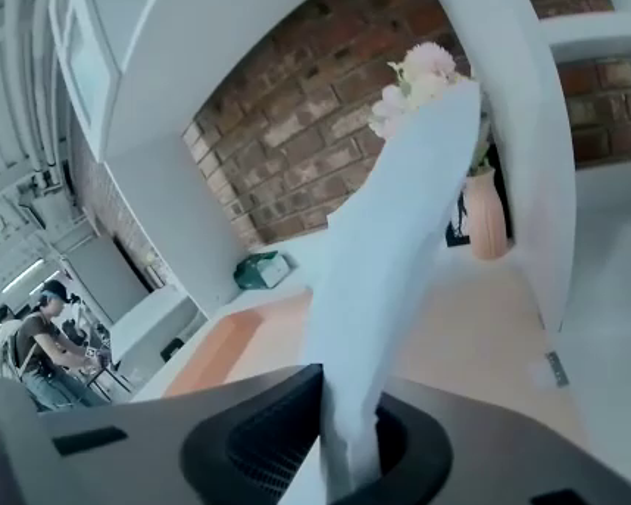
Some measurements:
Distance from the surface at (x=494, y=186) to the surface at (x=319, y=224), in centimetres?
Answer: I get 43.1 cm.
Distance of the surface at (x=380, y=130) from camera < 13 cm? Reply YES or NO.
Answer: NO
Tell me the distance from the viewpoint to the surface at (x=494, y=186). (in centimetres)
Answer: The camera is 25.5 cm from the surface at (x=494, y=186).
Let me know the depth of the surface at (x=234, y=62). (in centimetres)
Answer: I'd estimate 38.4 cm.
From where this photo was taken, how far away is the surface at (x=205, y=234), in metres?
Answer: 0.613 m.
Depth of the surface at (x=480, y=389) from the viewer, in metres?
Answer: 0.152 m from the camera.
